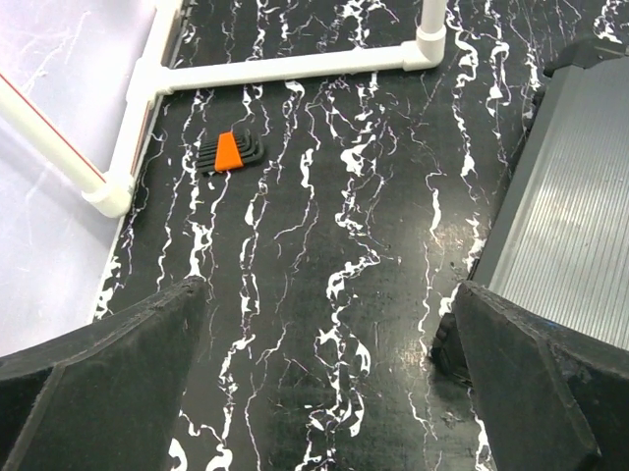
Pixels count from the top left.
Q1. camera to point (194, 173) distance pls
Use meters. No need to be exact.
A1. 0.51 m

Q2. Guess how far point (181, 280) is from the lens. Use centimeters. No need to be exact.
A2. 45 cm

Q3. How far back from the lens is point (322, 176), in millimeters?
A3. 476 mm

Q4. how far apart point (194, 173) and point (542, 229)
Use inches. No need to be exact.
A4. 15 in

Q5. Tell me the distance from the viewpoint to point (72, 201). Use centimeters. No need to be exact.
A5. 46 cm

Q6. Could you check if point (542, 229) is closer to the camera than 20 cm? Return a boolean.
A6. false

